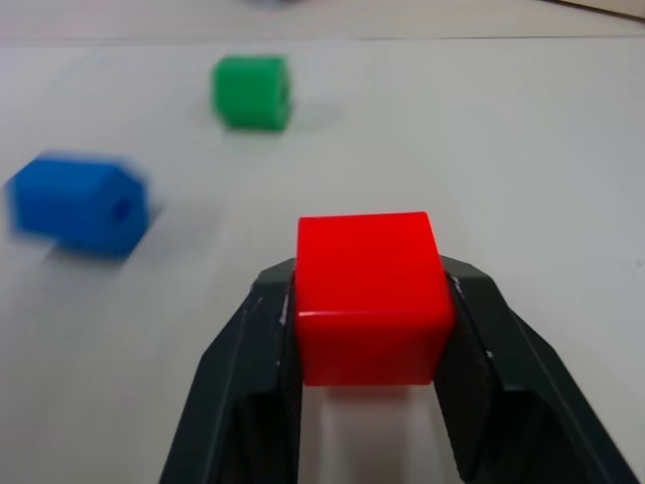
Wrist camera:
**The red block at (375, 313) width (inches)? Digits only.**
1.1

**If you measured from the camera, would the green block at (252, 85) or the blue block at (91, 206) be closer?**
blue block

